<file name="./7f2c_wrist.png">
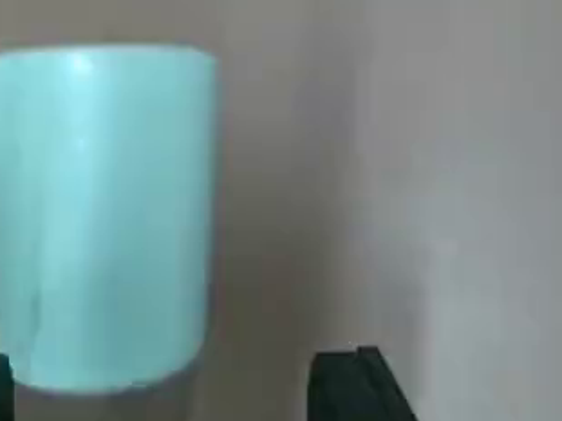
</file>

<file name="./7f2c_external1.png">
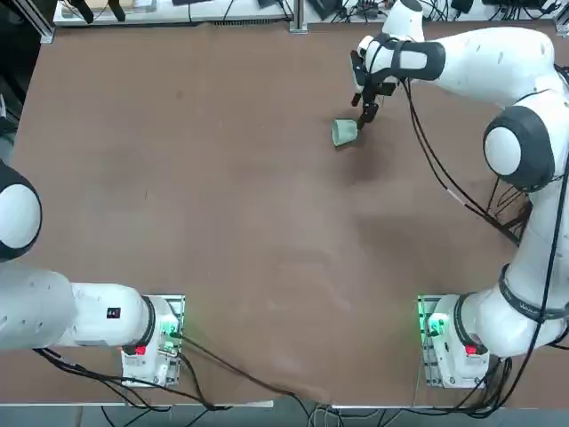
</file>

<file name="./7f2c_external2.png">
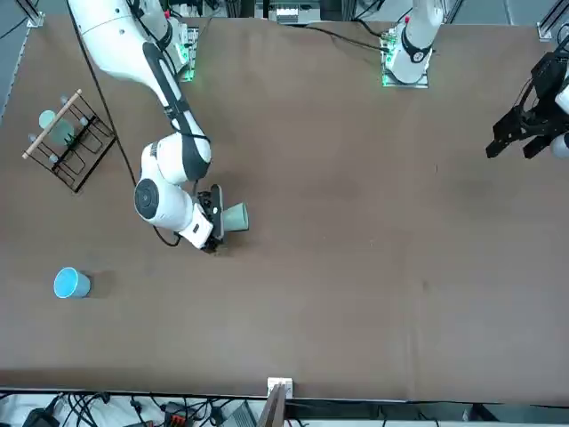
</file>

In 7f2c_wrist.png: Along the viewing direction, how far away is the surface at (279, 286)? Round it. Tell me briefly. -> 0.22 m, roughly.
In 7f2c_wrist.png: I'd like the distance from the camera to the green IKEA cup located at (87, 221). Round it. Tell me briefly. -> Approximately 0.16 m.
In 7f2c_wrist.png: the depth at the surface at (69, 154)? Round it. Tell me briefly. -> The surface at (69, 154) sits about 0.16 m away.
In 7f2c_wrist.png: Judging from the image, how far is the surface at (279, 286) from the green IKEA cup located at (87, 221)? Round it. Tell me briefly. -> approx 0.07 m
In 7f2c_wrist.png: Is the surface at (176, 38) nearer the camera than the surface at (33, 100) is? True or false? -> False
